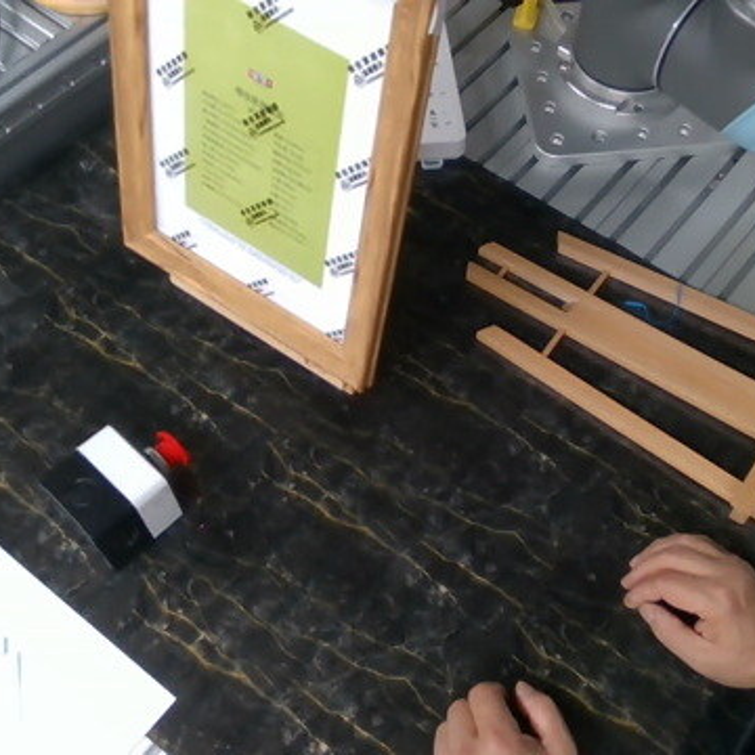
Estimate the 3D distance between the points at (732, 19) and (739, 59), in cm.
3.4
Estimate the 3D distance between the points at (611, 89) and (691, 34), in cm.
11.9
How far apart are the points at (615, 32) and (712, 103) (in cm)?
12.0
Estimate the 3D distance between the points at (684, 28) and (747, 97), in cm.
8.9
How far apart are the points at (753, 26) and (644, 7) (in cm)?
11.2
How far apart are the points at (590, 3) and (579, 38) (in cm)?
5.2
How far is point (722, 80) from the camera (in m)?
0.879
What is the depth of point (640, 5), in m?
0.902
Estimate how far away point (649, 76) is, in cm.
94.0
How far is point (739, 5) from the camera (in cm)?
84.2
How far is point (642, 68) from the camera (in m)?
0.938
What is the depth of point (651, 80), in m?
0.944
